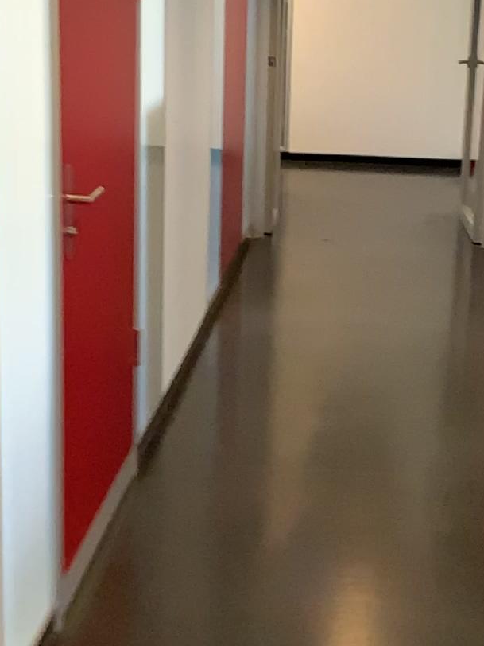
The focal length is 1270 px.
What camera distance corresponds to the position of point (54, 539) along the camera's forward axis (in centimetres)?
298

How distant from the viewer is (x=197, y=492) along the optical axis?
4018 millimetres

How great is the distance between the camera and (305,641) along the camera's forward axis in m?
3.13

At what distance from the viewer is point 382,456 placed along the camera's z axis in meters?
4.32

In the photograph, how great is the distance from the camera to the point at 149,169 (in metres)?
3.95

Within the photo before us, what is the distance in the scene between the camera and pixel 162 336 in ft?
14.4

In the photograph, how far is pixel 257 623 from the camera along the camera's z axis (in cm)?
321
